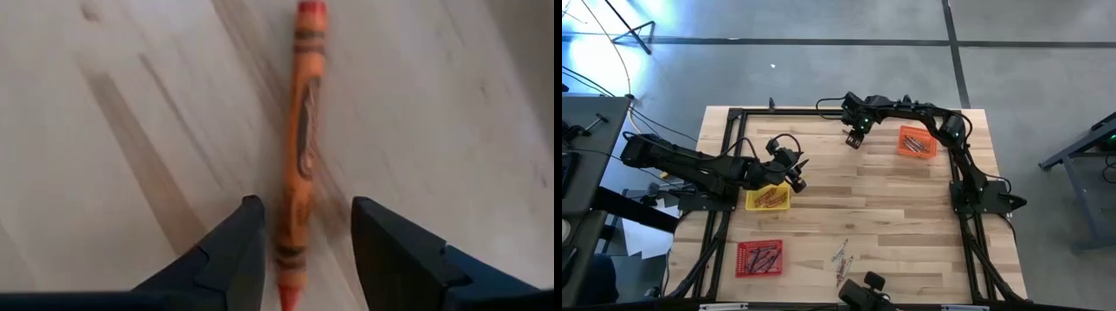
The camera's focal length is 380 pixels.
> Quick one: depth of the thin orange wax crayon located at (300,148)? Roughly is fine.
Approximately 107 millimetres.
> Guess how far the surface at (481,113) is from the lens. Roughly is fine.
Approximately 112 millimetres.
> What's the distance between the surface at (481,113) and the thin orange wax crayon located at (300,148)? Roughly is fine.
Approximately 56 millimetres.
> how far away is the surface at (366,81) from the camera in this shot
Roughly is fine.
Approximately 111 millimetres.
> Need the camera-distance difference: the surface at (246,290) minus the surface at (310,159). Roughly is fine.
Approximately -35 millimetres.
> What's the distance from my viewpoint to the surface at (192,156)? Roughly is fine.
Approximately 114 millimetres.
